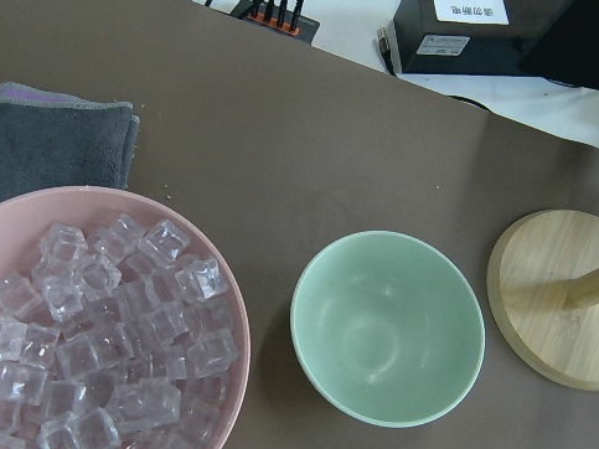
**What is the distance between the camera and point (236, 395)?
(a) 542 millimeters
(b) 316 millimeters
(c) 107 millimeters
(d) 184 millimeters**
b

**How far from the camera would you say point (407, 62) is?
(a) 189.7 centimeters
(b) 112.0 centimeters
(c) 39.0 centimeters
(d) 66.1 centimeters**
d

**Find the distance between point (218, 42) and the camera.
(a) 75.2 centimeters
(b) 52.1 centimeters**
b

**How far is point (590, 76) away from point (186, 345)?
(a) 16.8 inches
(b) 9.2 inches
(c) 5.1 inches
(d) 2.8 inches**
a

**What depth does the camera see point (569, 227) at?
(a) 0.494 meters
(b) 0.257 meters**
a

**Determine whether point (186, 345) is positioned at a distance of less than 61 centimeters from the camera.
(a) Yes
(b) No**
a

